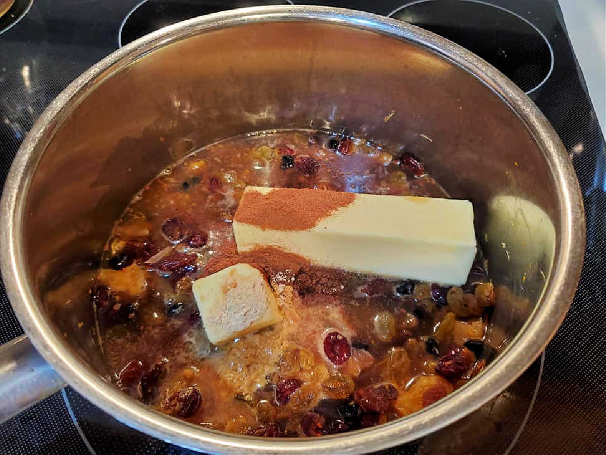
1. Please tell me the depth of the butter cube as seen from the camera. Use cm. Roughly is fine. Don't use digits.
thirty-five centimetres
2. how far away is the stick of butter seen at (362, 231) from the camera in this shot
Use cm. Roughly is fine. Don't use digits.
thirty-six centimetres
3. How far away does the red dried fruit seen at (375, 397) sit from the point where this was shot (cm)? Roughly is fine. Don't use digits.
thirty-four centimetres
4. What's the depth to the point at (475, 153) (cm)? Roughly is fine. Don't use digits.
thirty-nine centimetres
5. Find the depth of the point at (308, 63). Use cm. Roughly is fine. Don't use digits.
forty-one centimetres
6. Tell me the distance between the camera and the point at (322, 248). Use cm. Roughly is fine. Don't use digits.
thirty-seven centimetres
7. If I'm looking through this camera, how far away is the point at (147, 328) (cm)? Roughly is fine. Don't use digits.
thirty-six centimetres
